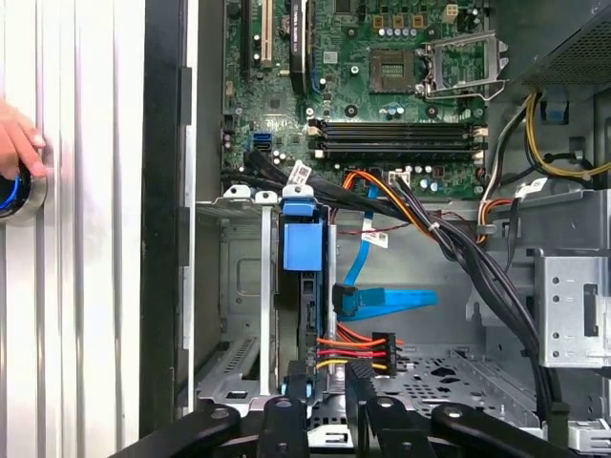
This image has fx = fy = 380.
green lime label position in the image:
Green lime label not visible
